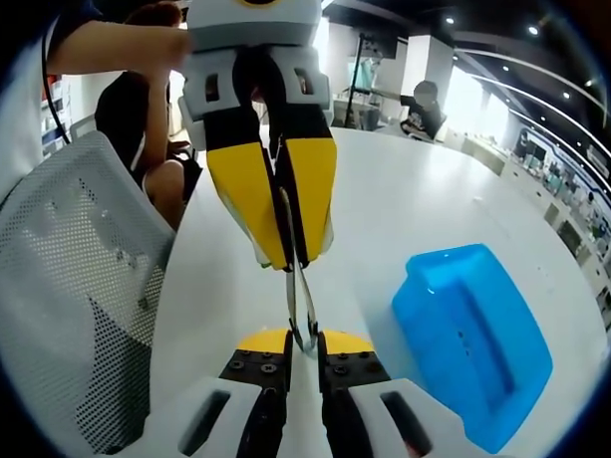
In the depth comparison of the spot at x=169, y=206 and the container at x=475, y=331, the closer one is the container at x=475, y=331.
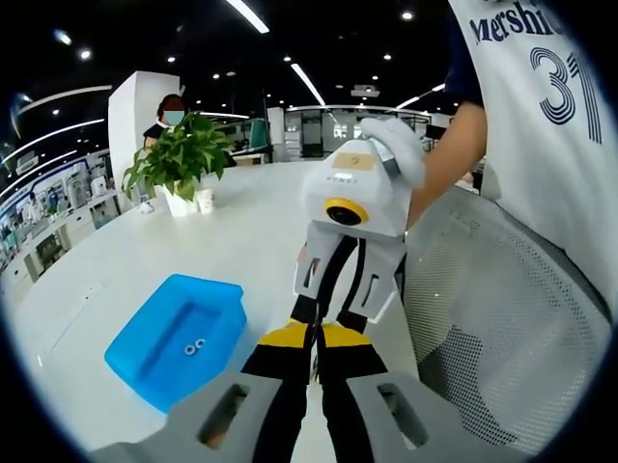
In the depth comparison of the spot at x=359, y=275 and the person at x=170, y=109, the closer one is the spot at x=359, y=275.
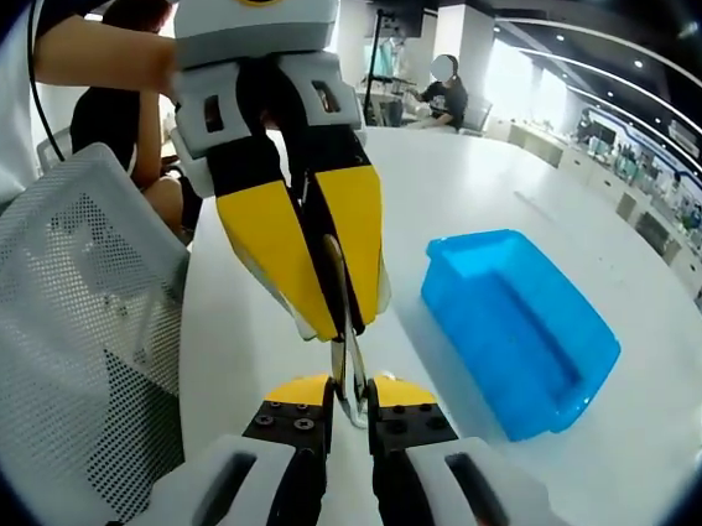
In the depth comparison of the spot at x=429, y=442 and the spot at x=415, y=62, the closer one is the spot at x=429, y=442.
